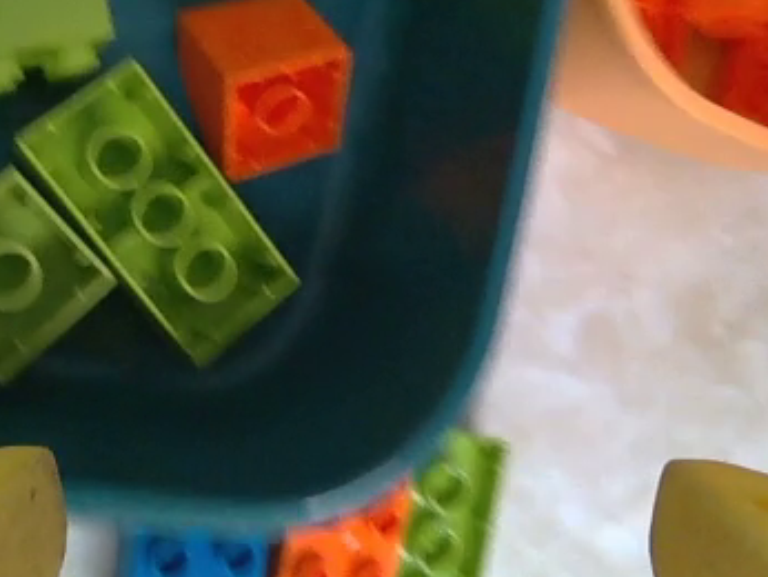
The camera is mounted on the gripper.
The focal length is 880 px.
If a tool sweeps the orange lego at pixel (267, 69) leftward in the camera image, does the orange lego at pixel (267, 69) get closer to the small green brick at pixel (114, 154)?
yes
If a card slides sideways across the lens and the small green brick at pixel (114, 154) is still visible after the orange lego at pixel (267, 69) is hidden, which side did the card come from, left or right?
right
